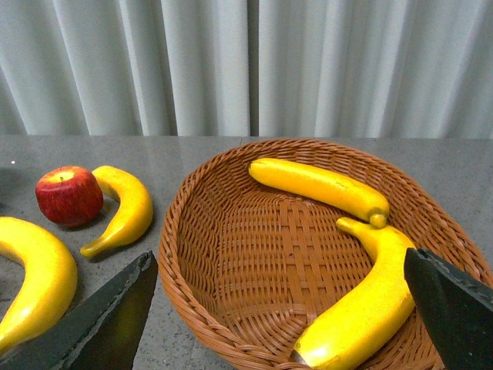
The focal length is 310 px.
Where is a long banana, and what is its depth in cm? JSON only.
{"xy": [350, 331], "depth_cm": 20.2}
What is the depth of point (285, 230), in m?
0.351
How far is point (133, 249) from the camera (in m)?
0.339
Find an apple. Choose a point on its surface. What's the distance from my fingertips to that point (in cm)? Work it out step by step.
Where the fingertips would meet: pixel (271, 257), depth ≈ 10.0 cm
Apple: pixel (69, 194), depth ≈ 34.7 cm
Forward = object depth - fingertip depth = 34.7 - 10.0 = 24.7 cm
Right of the fingertips ≈ -21.0 cm
Down from the fingertips ≈ -1.6 cm
Distance = sqrt(forward^2 + right^2 + down^2) = sqrt(24.7^2 + (-21.0)^2 + (-1.6)^2) = 32.5 cm
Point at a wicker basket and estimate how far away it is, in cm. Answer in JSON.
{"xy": [256, 258], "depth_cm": 31.4}
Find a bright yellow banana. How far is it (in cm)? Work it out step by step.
Pixel: (327, 186)
Edge pixels: (316, 199), (327, 169)
Size in pixels = sqrt((327 - 316)^2 + (199 - 169)^2) = 32 px
Physical size ≈ 4.0 cm
Depth = focal length * physical size / size in pixels = 310 * 4.0 / 32 = 38.8 cm
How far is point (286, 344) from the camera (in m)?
0.235
